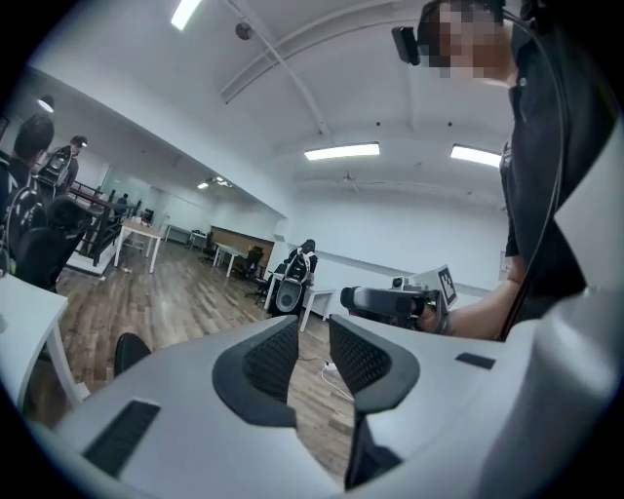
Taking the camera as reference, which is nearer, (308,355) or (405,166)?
(308,355)

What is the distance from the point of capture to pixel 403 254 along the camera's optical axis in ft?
8.499

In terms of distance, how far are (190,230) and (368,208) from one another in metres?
6.812

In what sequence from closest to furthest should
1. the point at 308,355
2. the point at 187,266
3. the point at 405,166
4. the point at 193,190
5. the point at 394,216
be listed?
the point at 308,355 → the point at 405,166 → the point at 394,216 → the point at 187,266 → the point at 193,190

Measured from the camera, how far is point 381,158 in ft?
7.636

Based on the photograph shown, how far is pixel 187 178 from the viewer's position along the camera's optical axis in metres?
4.664

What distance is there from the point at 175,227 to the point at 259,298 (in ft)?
16.731

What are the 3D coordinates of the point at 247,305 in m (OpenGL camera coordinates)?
(-1.236, -1.199, -2.557)

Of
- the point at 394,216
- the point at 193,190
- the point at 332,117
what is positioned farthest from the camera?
the point at 193,190

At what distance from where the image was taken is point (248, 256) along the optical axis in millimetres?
3987

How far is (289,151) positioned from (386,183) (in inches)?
86.32

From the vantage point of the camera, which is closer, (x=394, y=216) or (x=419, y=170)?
(x=419, y=170)

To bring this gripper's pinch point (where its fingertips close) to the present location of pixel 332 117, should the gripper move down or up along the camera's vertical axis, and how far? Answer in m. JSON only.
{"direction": "up", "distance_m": 2.134}

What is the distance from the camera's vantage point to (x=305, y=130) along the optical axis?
7.719 ft

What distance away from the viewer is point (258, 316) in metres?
2.297

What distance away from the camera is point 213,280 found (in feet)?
10.452

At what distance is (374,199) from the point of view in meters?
3.062

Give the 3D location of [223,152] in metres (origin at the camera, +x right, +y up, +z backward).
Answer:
(-1.612, 1.673, -2.201)

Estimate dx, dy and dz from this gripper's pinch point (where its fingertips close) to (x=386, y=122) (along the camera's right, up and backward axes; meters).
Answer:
(1.137, 1.906, -1.600)

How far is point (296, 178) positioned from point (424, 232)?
330.6 centimetres

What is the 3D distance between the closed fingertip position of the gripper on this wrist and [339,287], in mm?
3134

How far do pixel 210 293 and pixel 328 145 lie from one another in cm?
365.9

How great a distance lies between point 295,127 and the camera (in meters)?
2.344

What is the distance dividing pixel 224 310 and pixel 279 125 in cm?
351.1

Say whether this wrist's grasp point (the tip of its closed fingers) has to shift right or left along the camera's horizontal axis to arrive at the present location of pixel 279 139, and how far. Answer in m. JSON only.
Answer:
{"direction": "left", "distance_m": 0.713}

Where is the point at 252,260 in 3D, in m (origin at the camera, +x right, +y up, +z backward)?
(-1.698, -0.497, -3.990)
